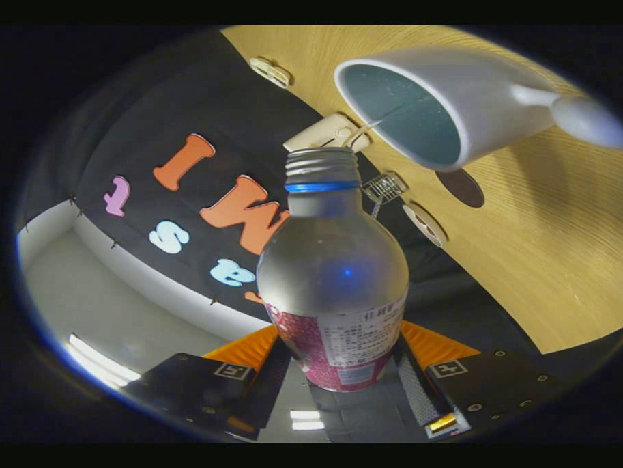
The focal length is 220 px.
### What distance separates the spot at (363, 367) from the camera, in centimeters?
9.5

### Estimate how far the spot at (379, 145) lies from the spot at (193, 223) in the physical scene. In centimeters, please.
74.5

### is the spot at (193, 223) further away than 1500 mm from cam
nope

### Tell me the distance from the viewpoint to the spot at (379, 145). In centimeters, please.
45.1

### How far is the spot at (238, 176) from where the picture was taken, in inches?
29.1

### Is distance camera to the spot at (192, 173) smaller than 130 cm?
yep

